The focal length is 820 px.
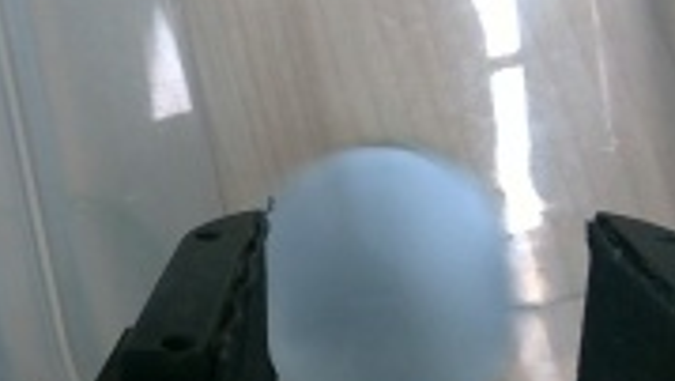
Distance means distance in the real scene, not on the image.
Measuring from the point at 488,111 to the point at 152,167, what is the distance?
71mm

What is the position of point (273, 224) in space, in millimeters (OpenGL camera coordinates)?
(-13, -7, -171)

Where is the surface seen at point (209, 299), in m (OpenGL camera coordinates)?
(-0.013, -0.011, -0.082)

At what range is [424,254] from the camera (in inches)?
6.73

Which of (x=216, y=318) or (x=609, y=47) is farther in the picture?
(x=609, y=47)

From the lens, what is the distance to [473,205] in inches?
6.71

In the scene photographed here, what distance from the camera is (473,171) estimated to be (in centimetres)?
17.2

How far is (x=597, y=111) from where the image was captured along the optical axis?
0.559ft

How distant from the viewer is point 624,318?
0.088m

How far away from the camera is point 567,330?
0.174m

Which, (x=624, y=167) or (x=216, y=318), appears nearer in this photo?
(x=216, y=318)

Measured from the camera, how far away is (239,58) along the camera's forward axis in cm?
17.1

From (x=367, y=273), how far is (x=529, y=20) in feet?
0.203

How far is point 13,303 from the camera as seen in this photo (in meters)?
0.176

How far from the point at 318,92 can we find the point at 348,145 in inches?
0.49

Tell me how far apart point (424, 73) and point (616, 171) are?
45 mm

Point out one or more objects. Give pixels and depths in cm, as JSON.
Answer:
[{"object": "pale blue ball", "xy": [390, 284], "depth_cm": 17.2}]
